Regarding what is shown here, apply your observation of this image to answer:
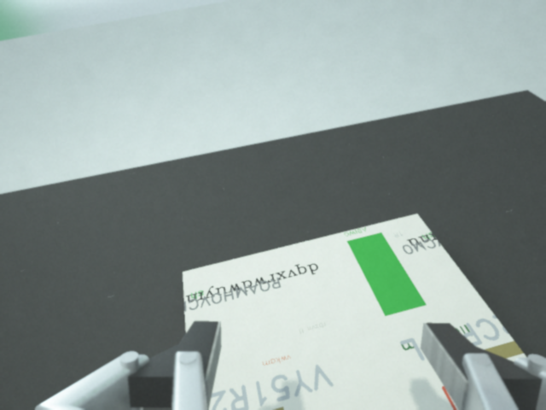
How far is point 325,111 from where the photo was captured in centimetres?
212.8

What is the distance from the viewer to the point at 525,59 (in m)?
2.311

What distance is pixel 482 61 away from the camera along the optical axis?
235.3cm

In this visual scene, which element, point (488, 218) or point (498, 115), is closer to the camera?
point (488, 218)

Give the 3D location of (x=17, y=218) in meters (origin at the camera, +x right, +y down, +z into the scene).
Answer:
(-0.293, 0.015, 0.437)

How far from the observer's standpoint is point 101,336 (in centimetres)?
30.9

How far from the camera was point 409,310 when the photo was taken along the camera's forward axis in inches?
10.52

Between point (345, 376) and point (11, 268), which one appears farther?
point (11, 268)

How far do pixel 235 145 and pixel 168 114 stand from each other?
2.024 feet

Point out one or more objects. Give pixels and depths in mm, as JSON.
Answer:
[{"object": "box", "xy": [339, 321], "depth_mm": 267}]

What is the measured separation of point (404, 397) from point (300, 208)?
206mm

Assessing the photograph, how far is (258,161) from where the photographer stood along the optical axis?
0.465 meters

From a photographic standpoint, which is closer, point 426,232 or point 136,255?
point 426,232

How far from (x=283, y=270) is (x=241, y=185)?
15.3 cm

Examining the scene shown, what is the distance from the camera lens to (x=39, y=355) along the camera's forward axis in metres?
0.302

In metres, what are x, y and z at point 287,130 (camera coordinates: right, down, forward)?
(0.075, -0.397, 2.028)

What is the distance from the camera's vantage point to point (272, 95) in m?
2.352

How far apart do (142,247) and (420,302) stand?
25.9 cm
